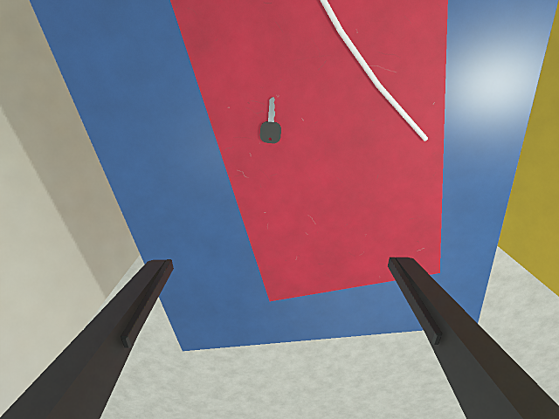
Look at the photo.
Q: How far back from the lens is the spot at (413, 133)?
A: About 14.1 inches.
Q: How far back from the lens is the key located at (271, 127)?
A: About 13.9 inches.
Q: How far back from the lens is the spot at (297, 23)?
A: About 12.1 inches.
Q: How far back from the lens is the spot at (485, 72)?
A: About 12.9 inches.
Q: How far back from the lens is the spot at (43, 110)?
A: About 24.4 inches.
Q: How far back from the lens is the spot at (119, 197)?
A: About 15.9 inches.
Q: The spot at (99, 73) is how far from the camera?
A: About 13.1 inches.
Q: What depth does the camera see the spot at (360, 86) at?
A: About 13.2 inches.
